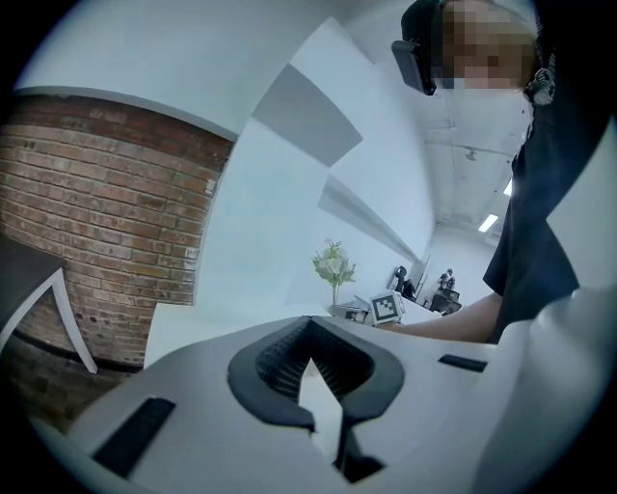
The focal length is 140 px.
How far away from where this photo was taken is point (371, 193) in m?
0.957

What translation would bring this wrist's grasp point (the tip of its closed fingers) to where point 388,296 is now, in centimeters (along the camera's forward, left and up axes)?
(20.1, -17.9, -6.6)

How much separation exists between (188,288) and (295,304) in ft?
1.871

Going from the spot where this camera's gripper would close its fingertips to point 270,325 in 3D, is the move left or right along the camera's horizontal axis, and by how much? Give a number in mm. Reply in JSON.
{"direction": "left", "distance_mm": 35}

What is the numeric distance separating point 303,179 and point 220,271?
0.479m

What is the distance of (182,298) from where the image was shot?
1.826 ft

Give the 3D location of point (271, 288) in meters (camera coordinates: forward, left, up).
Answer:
(0.635, 0.172, -0.190)

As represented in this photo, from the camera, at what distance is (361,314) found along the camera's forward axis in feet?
1.118

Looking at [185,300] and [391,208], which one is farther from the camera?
[391,208]

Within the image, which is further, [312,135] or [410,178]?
[410,178]

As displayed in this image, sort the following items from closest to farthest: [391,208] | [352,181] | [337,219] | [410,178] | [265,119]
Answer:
[265,119]
[352,181]
[337,219]
[391,208]
[410,178]

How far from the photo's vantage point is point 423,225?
240.6 cm

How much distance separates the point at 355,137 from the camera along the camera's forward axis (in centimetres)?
49.2

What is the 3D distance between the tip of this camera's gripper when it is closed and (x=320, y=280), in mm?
1034

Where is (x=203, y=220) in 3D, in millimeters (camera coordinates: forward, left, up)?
(540, 451, 110)

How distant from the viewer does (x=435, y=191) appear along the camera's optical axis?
263.3 cm

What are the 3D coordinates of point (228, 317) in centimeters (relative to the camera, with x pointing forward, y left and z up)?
(53.5, 34.4, -30.4)

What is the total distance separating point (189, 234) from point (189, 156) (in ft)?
1.054

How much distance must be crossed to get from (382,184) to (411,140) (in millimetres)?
970

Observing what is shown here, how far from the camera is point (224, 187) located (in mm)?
406

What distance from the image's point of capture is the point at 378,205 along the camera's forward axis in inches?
41.92

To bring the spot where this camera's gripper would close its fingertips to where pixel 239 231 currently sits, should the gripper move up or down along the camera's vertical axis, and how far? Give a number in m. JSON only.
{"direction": "up", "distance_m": 0.106}

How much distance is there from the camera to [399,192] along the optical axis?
50.79 inches

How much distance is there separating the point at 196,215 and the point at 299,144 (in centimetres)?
51.1

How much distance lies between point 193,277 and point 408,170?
6.801 ft

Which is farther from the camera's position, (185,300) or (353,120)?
(185,300)

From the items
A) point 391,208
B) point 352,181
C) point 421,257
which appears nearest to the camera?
point 352,181
